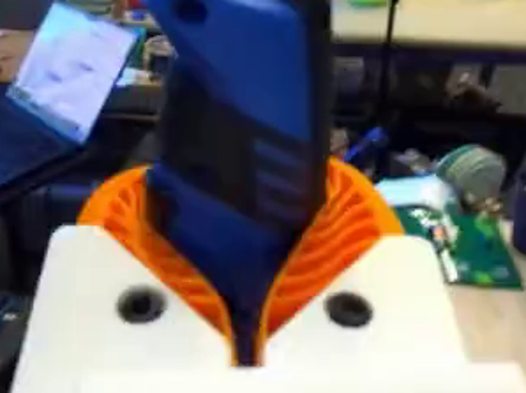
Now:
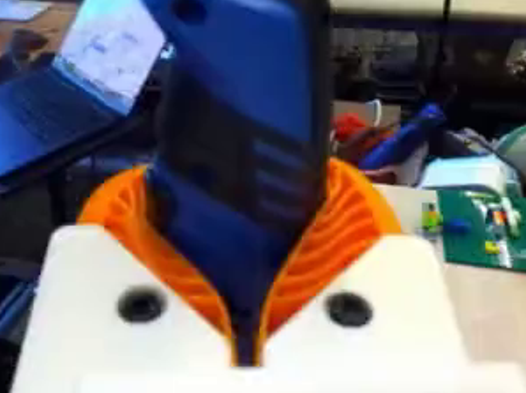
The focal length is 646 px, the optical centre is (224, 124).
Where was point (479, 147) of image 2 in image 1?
[421, 167]
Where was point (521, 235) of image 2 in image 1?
[459, 249]
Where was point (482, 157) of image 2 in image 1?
[424, 177]
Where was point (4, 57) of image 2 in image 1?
out of view
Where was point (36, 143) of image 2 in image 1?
out of view
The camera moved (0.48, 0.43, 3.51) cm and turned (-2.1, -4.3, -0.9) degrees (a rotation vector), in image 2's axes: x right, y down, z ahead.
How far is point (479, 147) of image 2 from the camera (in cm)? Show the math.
Same point in image 1: (421, 167)
Lens distortion: small
With the camera's turn undone = (421, 167) rotated by (2.1, 4.3, 0.9) degrees = (474, 148)
Parallax in x = 474 - 479 = -5 px, too small to triangulate
Estimated depth: about 107.6 cm
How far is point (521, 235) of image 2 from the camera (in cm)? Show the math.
Same point in image 1: (459, 249)
Lens distortion: small
With the camera's turn undone = (459, 249) rotated by (2.1, 4.3, 0.9) degrees = (512, 232)
Parallax in x = 512 - 521 = -9 px, too small to triangulate
Estimated depth: about 78.7 cm
